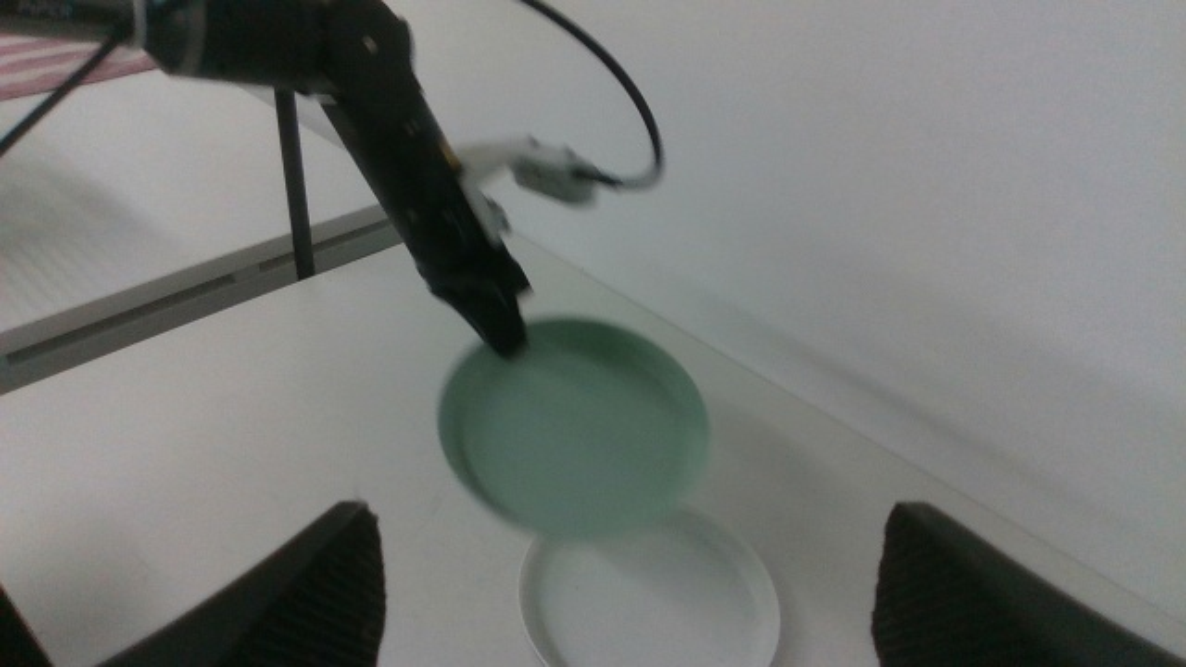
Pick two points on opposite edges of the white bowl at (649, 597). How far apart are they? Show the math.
True span ≈ 17.8 cm
Edges: (521, 588), (773, 588)
Span in the image = 773 − 521 = 252 px
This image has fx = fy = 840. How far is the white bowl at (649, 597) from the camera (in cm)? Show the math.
Depth = focal length × true span / span in the image = 840 × 17.8 / 252 = 59.3 cm
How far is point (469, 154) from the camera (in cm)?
52.8
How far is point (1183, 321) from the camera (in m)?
0.537
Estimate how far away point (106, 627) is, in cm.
55.0
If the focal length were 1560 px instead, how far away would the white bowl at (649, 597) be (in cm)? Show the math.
Depth = focal length × true span / span in the image = 1560 × 17.8 / 252 = 110.2 cm
